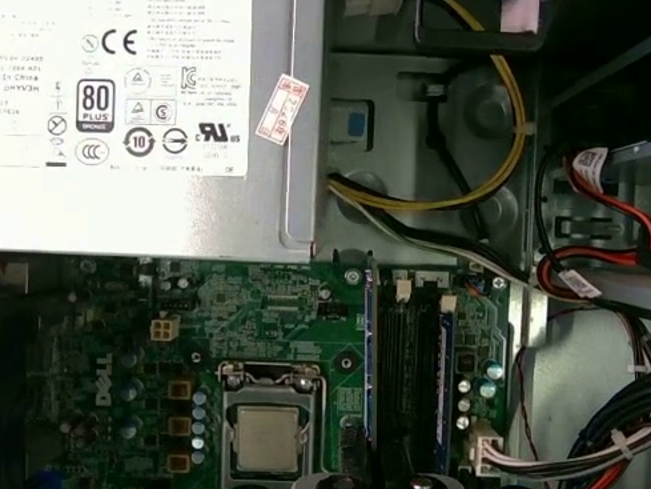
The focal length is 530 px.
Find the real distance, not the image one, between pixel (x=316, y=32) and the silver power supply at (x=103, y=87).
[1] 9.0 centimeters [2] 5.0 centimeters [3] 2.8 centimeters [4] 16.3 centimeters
2

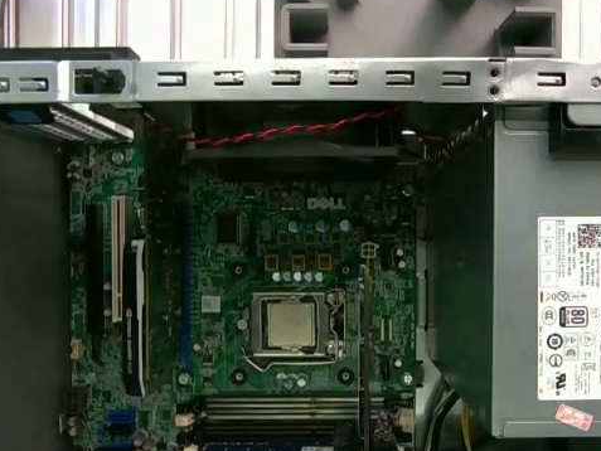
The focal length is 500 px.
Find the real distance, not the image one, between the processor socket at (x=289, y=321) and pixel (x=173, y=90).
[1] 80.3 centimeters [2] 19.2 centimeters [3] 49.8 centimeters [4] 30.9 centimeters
2

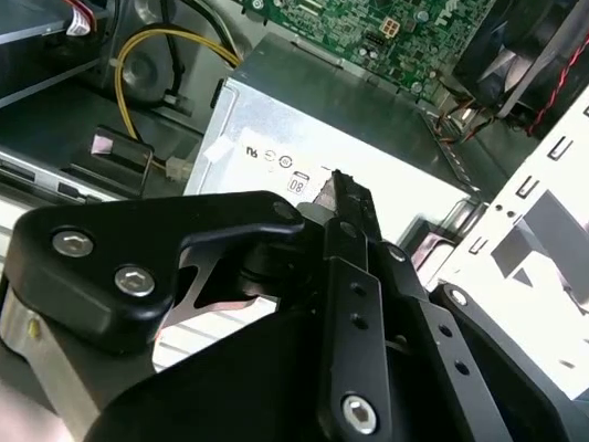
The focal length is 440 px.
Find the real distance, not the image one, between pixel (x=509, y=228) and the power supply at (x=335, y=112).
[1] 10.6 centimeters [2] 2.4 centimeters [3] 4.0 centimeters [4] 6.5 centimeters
1

